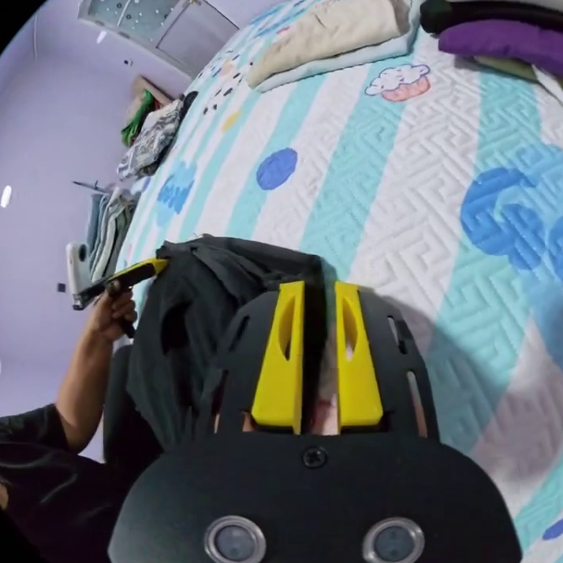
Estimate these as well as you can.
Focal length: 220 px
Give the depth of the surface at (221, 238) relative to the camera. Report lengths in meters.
0.261 meters.

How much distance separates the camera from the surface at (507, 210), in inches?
3.8 inches.

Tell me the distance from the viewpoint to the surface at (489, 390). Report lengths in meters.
0.087 meters.

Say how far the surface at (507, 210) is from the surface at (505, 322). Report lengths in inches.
3.1 inches.

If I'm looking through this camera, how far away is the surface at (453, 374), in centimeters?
10.5 centimeters.

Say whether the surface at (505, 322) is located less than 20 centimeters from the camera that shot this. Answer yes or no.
Yes.

